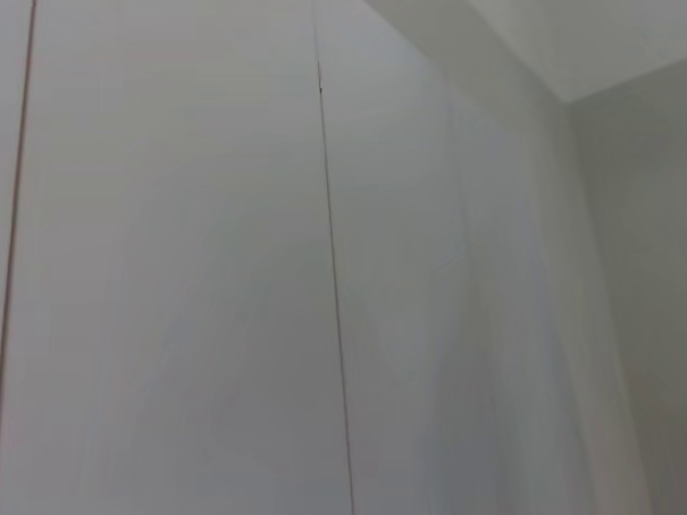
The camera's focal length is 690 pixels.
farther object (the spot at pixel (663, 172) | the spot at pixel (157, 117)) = spot at pixel (663, 172)
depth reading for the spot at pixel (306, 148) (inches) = 31
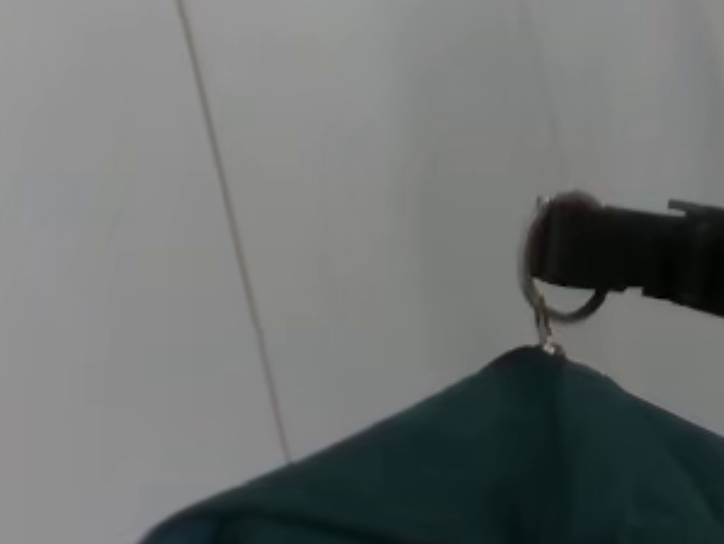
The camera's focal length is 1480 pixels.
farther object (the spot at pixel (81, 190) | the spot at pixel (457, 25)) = spot at pixel (457, 25)
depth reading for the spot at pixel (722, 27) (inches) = 51
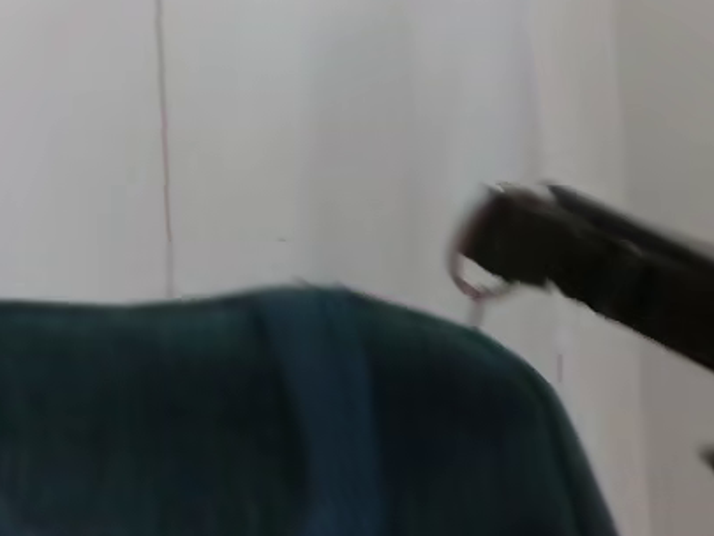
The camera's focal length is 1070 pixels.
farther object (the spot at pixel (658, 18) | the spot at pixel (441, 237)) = spot at pixel (658, 18)
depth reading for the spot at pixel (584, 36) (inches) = 57
